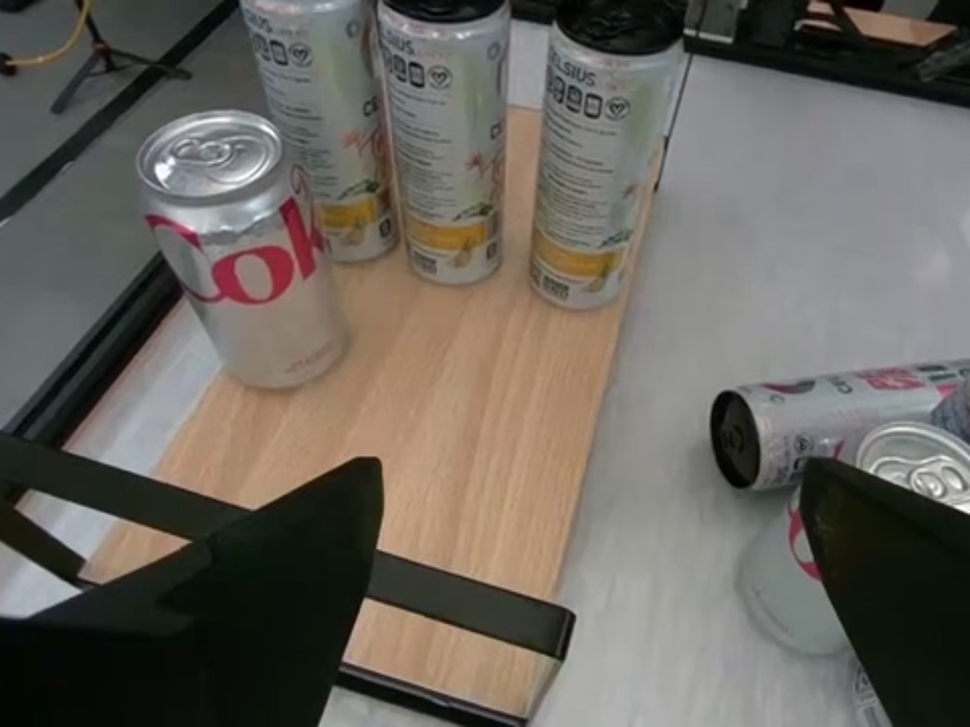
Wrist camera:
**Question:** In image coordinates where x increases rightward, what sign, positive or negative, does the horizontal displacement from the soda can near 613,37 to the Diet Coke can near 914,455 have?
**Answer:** positive

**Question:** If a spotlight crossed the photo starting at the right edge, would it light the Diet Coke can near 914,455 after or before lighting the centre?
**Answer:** before

